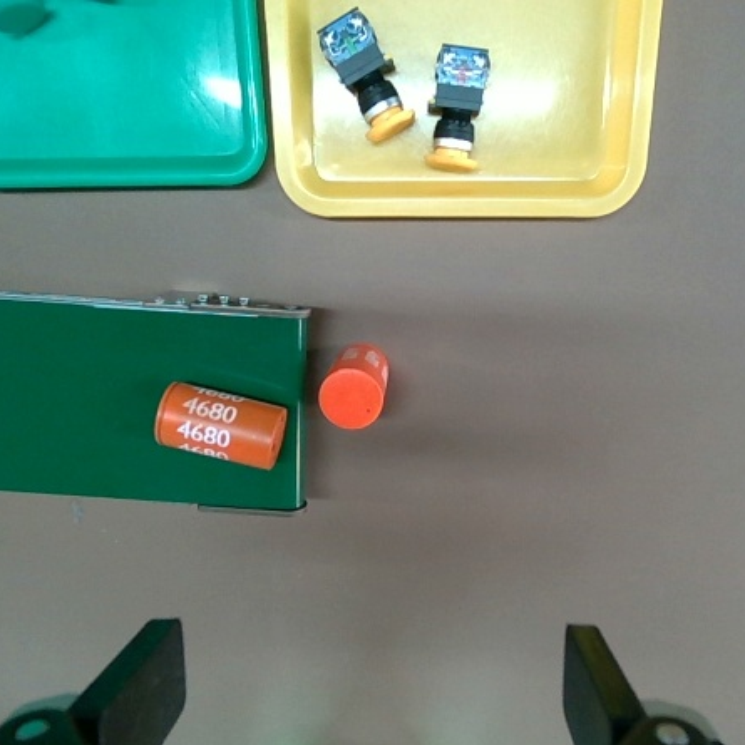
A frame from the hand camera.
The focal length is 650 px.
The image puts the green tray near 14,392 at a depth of 46.9 cm.
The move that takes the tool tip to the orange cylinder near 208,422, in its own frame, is 13.6 cm left, 1.3 cm up and 29.4 cm forward.
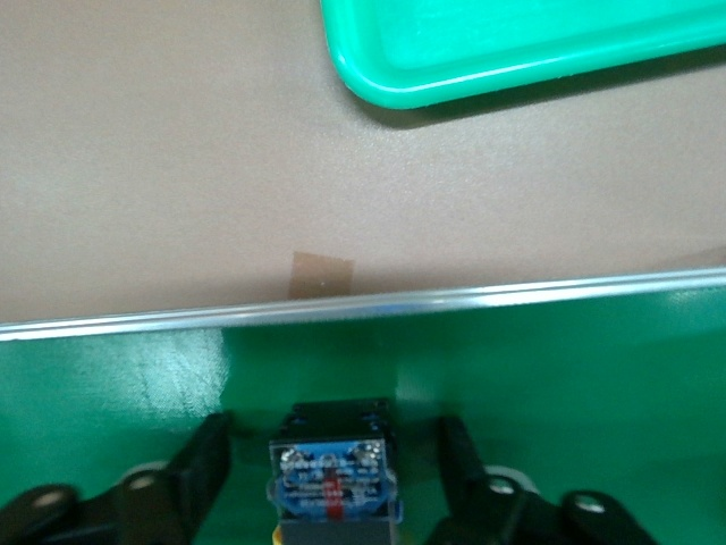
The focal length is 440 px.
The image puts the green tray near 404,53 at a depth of 19.4 cm.
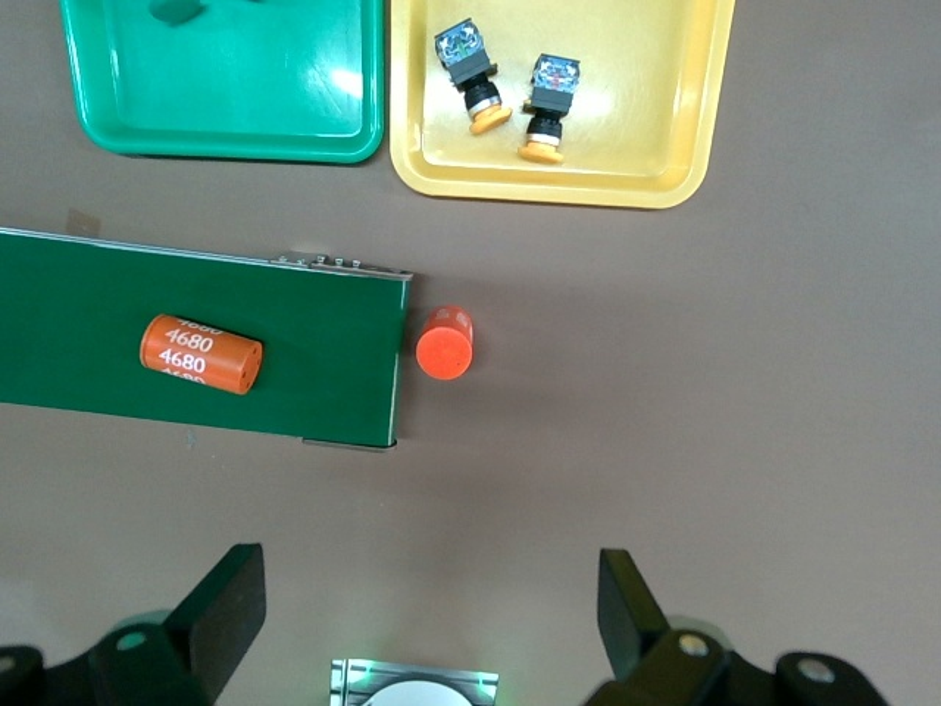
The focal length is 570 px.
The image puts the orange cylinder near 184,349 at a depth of 45.2 cm.
